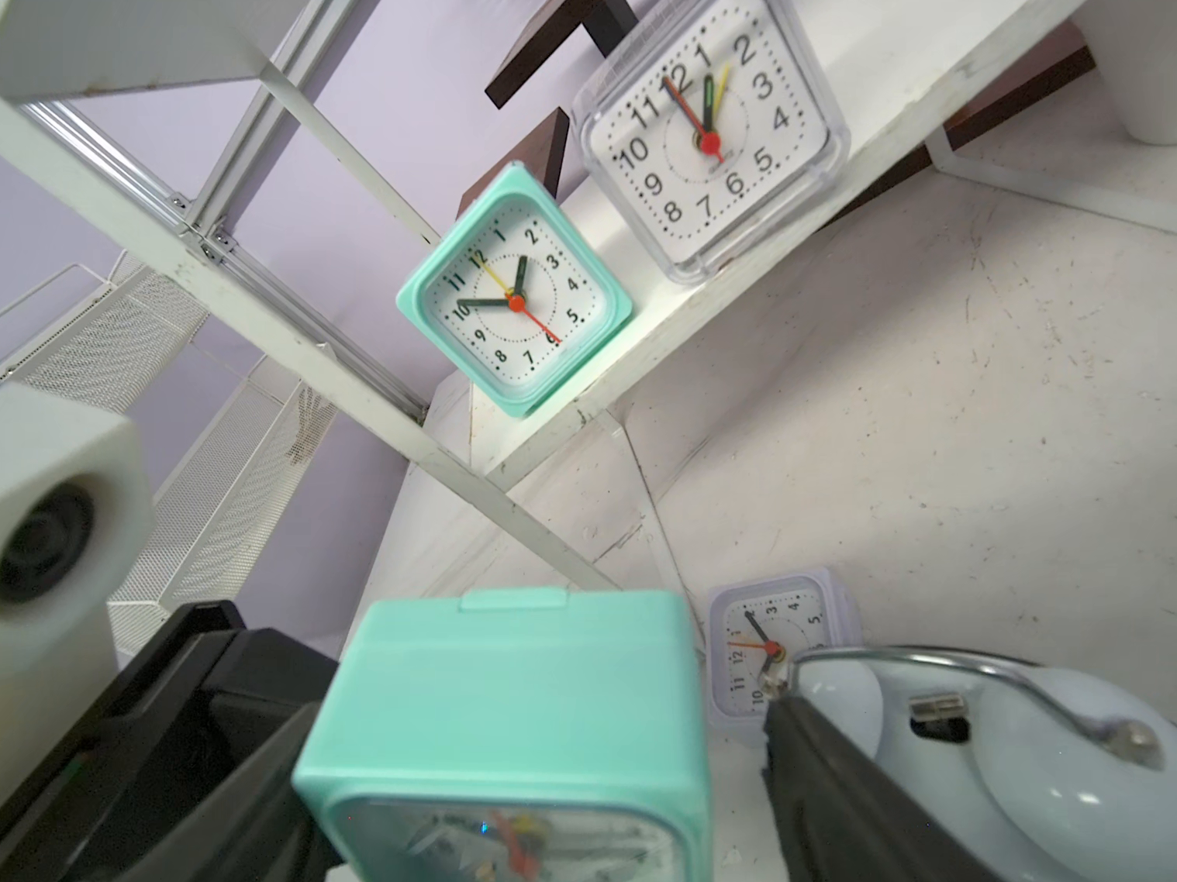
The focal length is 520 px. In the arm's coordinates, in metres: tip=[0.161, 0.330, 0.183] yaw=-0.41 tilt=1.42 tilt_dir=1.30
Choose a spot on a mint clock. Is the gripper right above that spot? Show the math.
Mint clock: at (507, 684)
Where the gripper would land: (553, 728)
Gap right in the image ~ 0.013 m (measured in the arm's xy plane; from this camera angle, the point appears left of the landing spot)
Gap up in the image ~ -0.007 m (measured in the arm's xy plane; from this camera angle, the point appears above the landing spot)
Image right, in the arm's axes = (cos(yaw), sin(yaw)) = (cos(-0.41), sin(-0.41)) = (0.917, -0.399)
Image up, in the arm's axes = (-sin(yaw), cos(yaw)) = (0.399, 0.917)
Move = gap right * image right + gap up * image up = 0.013 * (0.917, -0.399) + (-0.007) * (0.399, 0.917) = (0.009, -0.012) m
Target = tip + move = (0.161, 0.330) + (0.009, -0.012) = (0.170, 0.318) m
Distance to move = sqrt(0.009**2 + (-0.012)**2) = 0.015 m
Lined up (within 0.02 m)? 0.015 < 0.02, so yes
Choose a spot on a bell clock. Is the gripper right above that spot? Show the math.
Bell clock: at (1071, 750)
Where the gripper would land: (553, 728)
Gap right in the image ~ 0.066 m
Gap up in the image ~ 0.000 m
Image right, in the arm's axes = (cos(yaw), sin(yaw)) = (cos(-0.41), sin(-0.41)) = (0.917, -0.399)
Image up, in the arm's axes = (-sin(yaw), cos(yaw)) = (0.399, 0.917)
Move = gap right * image right + gap up * image up = 0.066 * (0.917, -0.399) + 0.000 * (0.399, 0.917) = (0.061, -0.026) m
Target = tip + move = (0.161, 0.330) + (0.061, -0.026) = (0.222, 0.304) m
Distance to move = sqrt(0.061**2 + (-0.026)**2) = 0.066 m
Lined up (within 0.02 m)? 0.066 >= 0.02, so no
